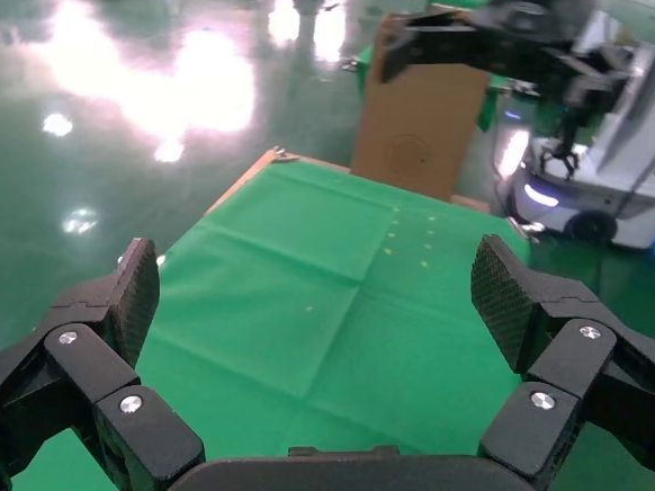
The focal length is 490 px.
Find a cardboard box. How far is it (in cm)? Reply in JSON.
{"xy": [420, 108], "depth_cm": 169.0}
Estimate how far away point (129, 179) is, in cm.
229.8
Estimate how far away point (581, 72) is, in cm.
28.6
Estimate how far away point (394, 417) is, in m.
0.643
